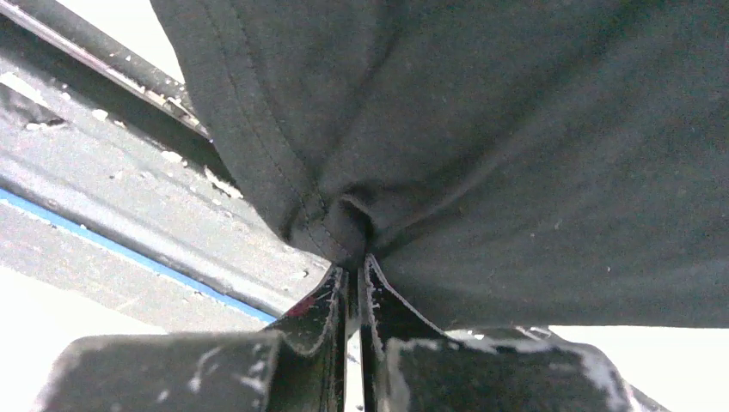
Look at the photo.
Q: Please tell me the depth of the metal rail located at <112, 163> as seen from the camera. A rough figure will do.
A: Approx. 5 in
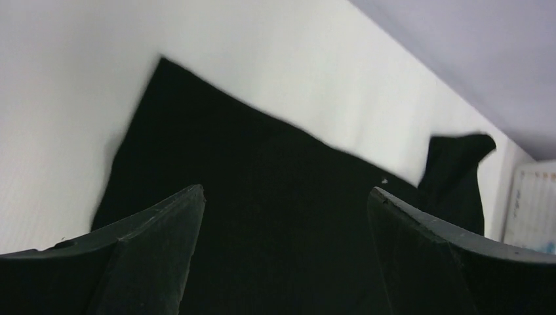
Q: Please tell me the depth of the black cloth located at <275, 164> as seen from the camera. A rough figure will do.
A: Approx. 13 in
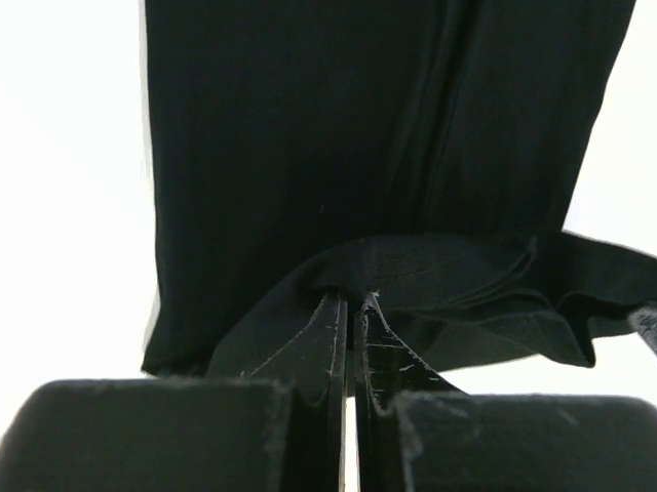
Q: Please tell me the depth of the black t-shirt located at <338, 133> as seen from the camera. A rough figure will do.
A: Approx. 8 in
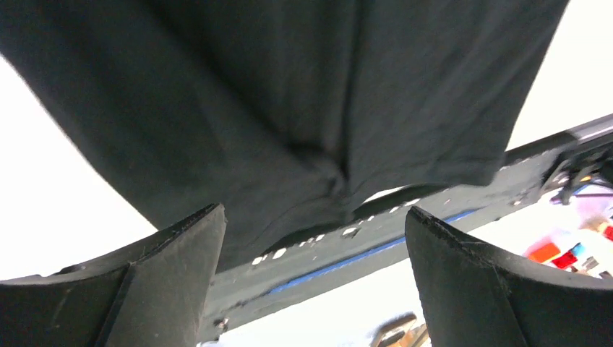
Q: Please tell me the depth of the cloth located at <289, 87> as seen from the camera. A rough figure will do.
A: Approx. 6 in
